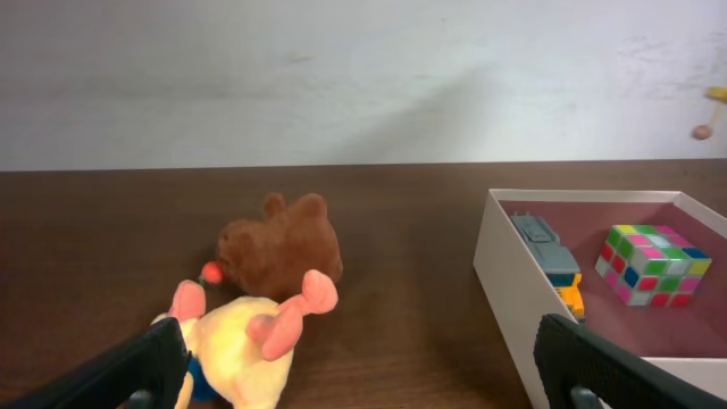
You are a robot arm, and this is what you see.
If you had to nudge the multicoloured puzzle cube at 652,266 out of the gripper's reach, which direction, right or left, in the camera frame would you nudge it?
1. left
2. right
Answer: 2. right
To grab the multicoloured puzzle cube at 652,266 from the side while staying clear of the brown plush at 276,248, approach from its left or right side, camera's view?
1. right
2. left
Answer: 1. right
